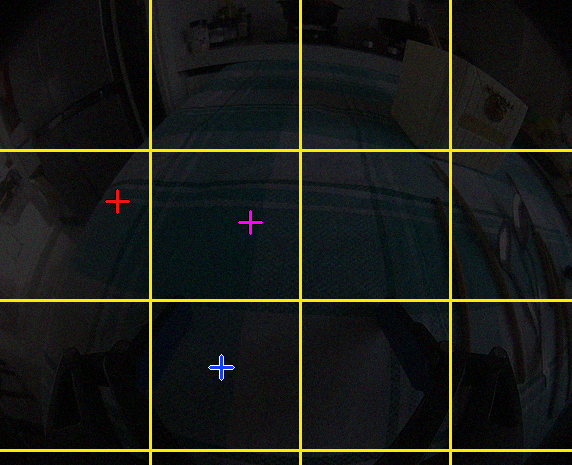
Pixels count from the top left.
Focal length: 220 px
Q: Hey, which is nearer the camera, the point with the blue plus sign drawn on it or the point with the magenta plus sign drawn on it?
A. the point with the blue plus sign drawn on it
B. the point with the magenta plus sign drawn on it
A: A.
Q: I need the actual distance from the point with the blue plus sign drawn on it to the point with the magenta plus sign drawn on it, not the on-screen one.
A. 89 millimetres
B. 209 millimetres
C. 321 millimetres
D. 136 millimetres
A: A.
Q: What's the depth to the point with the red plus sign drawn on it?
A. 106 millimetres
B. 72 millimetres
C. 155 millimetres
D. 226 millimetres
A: C.
